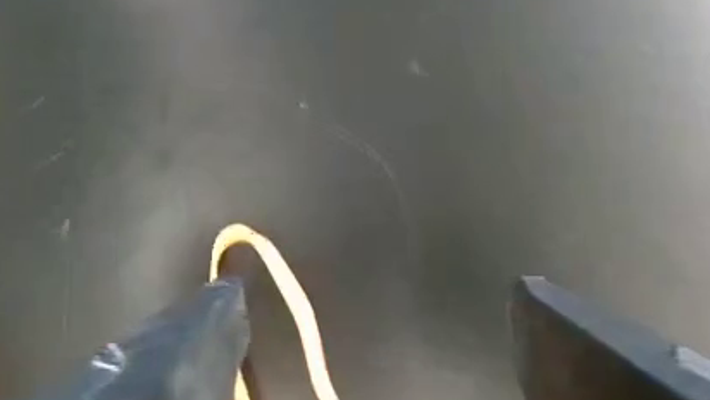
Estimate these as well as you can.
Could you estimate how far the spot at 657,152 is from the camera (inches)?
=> 7.1 in
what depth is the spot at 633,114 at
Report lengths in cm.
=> 18.2 cm
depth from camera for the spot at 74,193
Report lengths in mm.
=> 176 mm
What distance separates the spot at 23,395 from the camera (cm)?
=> 17.1 cm
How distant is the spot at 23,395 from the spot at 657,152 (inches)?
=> 8.5 in
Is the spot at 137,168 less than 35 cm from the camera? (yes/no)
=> yes
